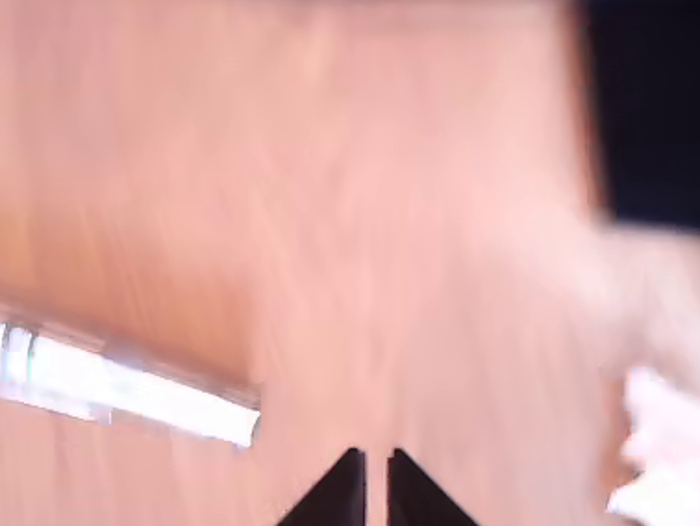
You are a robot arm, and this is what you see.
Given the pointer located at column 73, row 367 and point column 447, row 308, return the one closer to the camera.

pointer located at column 73, row 367

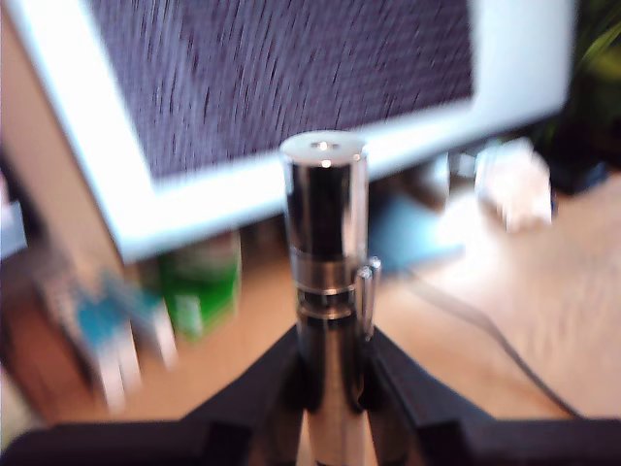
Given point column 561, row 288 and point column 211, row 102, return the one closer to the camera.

point column 211, row 102

